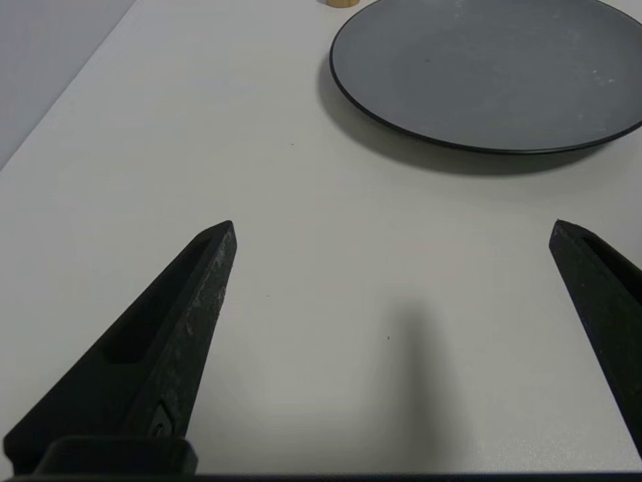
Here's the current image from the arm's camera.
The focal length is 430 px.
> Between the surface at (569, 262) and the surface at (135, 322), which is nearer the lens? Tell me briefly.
The surface at (135, 322).
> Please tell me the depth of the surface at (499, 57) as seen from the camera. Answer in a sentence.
I'd estimate 307 millimetres.
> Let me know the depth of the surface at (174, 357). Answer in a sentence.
It's about 81 millimetres away.
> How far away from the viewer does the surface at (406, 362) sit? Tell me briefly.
Somewhere near 183 millimetres.
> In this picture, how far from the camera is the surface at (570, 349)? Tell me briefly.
177 millimetres, roughly.
